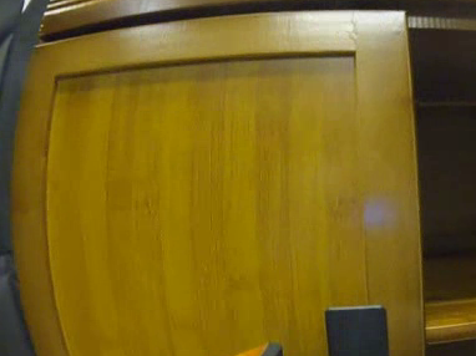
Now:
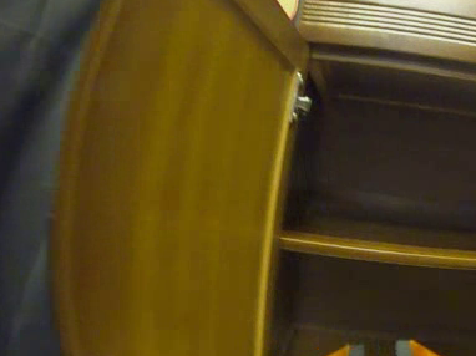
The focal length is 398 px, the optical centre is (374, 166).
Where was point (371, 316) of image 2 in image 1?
out of view
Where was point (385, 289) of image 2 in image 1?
hidden
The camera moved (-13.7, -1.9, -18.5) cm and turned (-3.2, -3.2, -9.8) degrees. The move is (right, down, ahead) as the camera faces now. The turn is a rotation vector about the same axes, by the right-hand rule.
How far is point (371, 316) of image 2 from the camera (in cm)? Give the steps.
Same point in image 1: out of view, so can't triangulate
Estimated depth ≈ 77.0 cm
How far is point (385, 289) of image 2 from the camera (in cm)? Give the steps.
Same point in image 1: hidden, so can't triangulate
Estimated depth ≈ 76.7 cm
